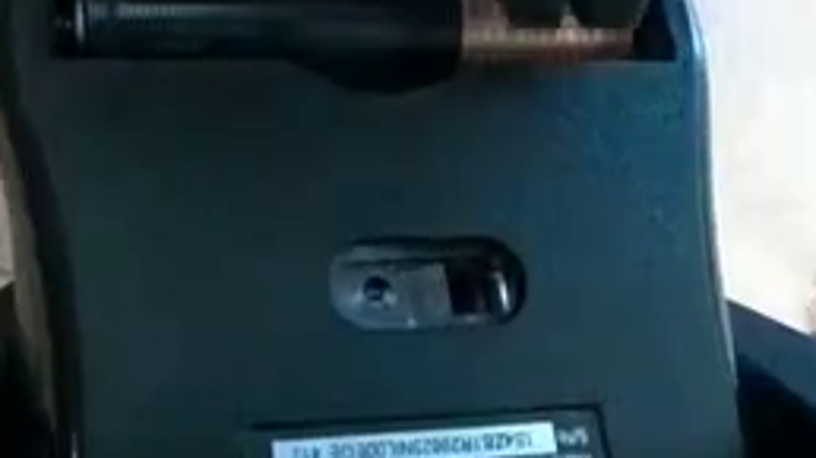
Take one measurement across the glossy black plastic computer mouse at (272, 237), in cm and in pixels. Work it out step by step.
True span ≈ 5.2 cm
Opposite edges: (19, 264), (708, 191)
Span in the image = sqrt((708 - 19)^2 + (264 - 191)^2) = 693 px
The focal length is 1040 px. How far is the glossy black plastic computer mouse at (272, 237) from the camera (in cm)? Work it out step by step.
Distance = focal length * true span / span in the image = 1040 * 5.2 / 693 = 7.8 cm
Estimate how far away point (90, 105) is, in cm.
7.5
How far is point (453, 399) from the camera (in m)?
0.070
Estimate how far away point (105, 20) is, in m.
0.078
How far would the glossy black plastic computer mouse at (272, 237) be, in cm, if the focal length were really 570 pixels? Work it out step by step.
Distance = focal length * true span / span in the image = 570 * 5.2 / 693 = 4.3 cm
